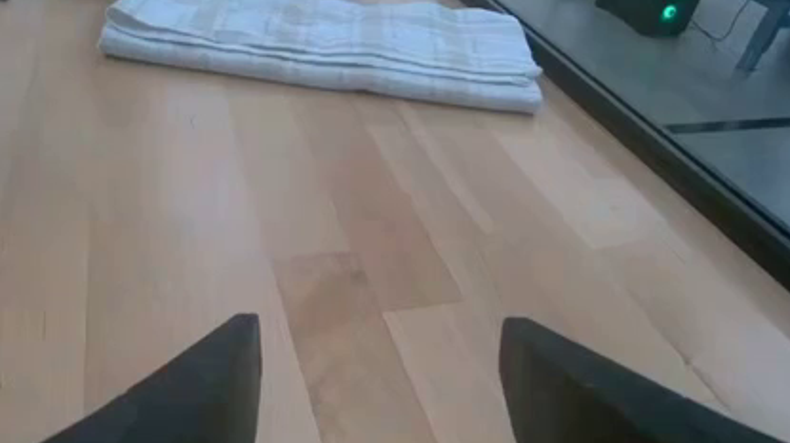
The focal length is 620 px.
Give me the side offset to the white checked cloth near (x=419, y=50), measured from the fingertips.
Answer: Right by 74 millimeters.
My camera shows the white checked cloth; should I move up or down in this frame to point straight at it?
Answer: Up.
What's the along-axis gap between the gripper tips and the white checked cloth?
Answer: 440 millimeters.
